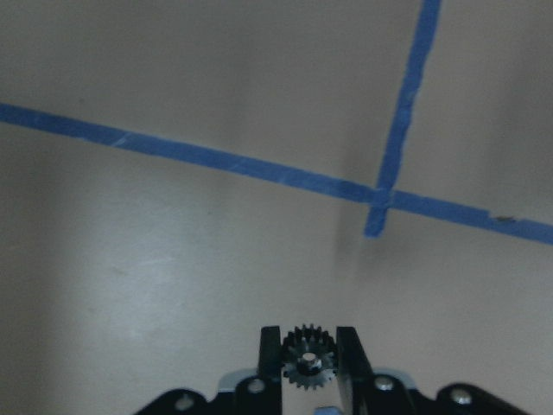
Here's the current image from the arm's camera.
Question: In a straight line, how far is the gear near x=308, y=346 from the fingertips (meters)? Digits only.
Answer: 0.012

